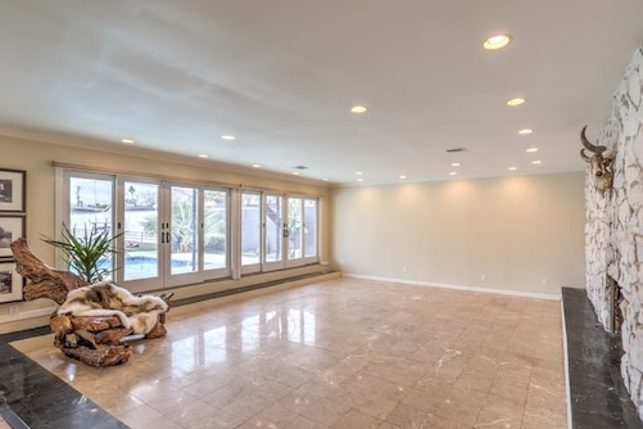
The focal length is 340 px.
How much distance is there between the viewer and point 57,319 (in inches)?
149

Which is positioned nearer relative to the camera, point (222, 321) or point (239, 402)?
point (239, 402)

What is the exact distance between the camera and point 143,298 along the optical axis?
14.6ft

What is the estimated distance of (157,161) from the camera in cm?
592

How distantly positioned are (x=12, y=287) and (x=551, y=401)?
6048 millimetres

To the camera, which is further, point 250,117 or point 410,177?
point 410,177

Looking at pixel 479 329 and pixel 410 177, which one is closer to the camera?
pixel 479 329

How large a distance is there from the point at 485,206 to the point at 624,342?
207 inches

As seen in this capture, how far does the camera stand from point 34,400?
109 inches

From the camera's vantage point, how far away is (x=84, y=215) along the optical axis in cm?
510

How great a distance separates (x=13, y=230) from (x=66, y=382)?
7.49ft

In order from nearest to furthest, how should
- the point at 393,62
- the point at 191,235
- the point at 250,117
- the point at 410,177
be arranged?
the point at 393,62 → the point at 250,117 → the point at 191,235 → the point at 410,177

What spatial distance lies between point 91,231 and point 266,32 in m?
4.52

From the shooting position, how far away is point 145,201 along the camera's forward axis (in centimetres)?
586

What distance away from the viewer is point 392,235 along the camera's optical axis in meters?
8.53

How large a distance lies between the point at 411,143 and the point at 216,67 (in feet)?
9.33

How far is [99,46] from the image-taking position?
7.37ft

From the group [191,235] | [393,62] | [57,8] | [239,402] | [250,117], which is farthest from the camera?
[191,235]

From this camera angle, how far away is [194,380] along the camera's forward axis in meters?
3.28

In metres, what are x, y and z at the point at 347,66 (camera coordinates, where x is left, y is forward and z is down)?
(-0.19, 2.39, -1.03)

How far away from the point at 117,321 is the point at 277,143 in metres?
2.91

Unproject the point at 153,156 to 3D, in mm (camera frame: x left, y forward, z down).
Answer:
(2730, 5760, -938)

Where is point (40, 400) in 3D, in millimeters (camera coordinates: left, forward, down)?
(2221, 2759, 1481)
